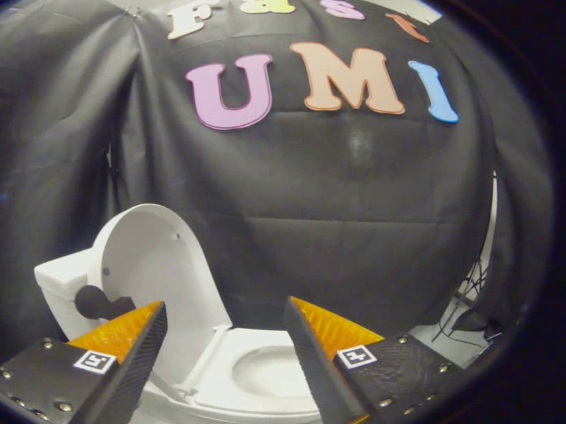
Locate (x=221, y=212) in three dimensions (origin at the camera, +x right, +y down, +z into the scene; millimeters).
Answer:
(-210, 1, 757)

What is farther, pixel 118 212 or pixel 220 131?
pixel 220 131

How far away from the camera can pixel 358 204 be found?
0.706m

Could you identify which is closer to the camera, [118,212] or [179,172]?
[118,212]

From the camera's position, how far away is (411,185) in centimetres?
68.0

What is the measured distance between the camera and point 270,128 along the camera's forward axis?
714mm

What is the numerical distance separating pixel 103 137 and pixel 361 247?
95.6 centimetres

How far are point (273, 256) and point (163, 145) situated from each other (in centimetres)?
60.8

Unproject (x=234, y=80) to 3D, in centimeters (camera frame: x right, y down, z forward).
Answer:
(-14.1, -55.3, 69.4)

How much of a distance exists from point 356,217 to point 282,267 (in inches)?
12.13

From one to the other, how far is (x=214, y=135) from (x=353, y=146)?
1.554ft

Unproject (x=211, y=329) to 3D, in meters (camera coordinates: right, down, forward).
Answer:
(-0.170, 0.360, 0.511)

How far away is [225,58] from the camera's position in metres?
0.676

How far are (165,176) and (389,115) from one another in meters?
0.840

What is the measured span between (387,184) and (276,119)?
1.428ft

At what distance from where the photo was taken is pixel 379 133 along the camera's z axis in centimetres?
67.6

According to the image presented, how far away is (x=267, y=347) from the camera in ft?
1.551

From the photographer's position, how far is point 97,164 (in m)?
0.536

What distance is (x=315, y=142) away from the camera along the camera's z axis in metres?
0.704

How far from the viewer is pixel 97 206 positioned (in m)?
0.538
